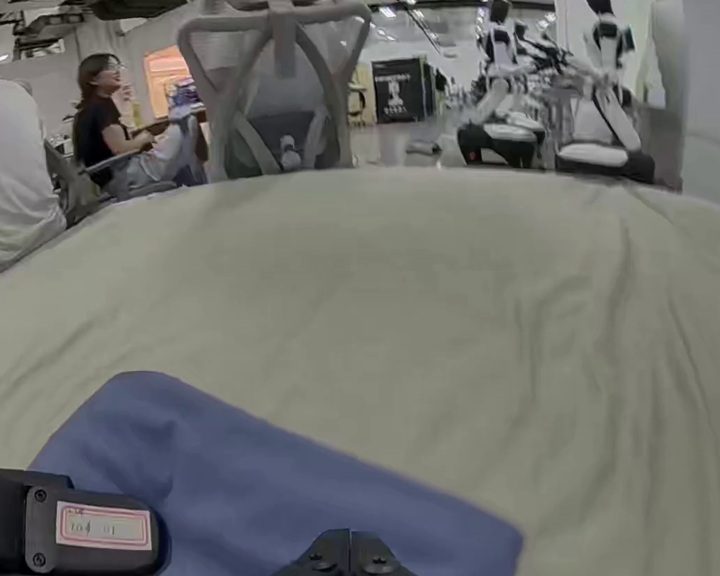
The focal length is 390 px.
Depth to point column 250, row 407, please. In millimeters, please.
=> 268 millimeters
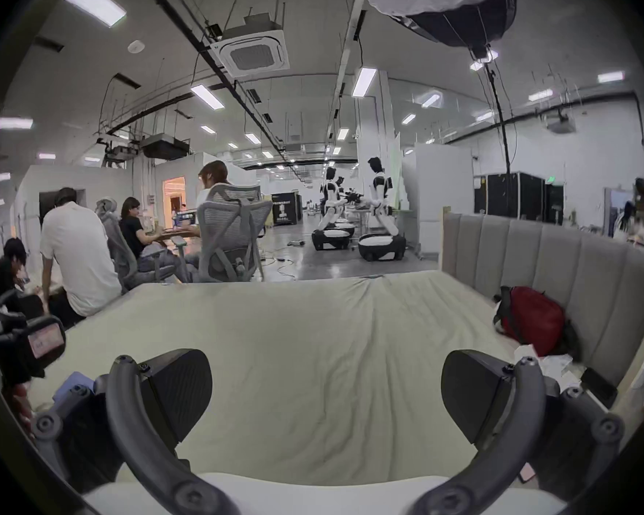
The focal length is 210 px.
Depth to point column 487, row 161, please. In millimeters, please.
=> 5123 millimeters
